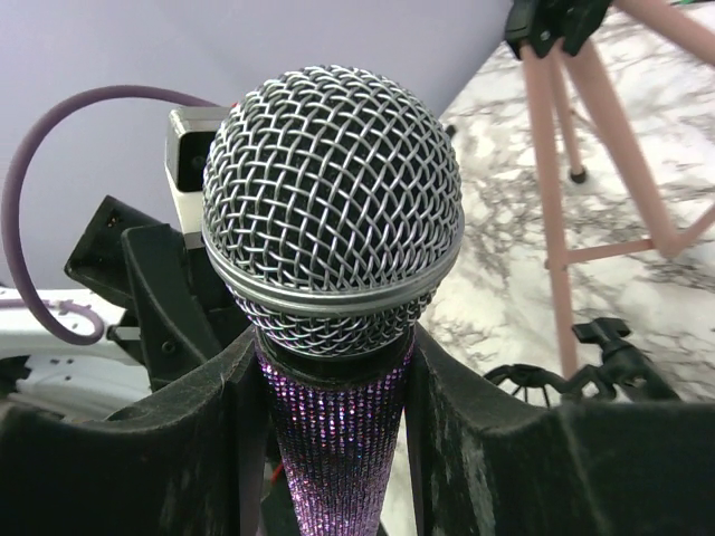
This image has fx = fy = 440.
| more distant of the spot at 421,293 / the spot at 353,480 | the spot at 353,480 |
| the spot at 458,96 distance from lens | 0.793 m |
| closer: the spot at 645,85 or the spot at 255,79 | the spot at 645,85 |
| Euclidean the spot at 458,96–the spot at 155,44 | 0.502 m |
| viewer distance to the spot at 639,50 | 0.554 m |
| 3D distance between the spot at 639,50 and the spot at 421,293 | 0.650 m |
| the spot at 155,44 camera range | 0.621 m |
